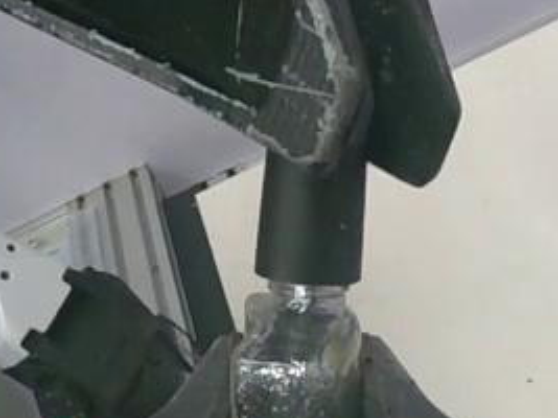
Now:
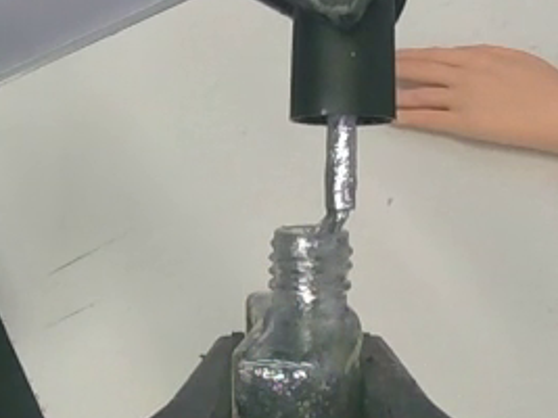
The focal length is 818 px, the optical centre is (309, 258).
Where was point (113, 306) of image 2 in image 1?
hidden
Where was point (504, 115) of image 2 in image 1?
out of view
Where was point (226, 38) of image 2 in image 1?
[475, 111]
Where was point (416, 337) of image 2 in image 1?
out of view
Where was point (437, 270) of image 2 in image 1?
out of view
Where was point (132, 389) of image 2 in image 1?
out of view
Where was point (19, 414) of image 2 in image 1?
out of view
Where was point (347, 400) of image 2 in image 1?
on the gripper
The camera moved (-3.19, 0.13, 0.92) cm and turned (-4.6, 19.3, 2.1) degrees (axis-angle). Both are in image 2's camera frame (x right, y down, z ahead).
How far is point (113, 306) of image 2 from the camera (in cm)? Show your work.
In image 1: hidden, so can't triangulate
Depth by eye ≈ 54.9 cm
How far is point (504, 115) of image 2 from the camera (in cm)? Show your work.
In image 1: out of view, so can't triangulate
Depth by eye ≈ 57.1 cm
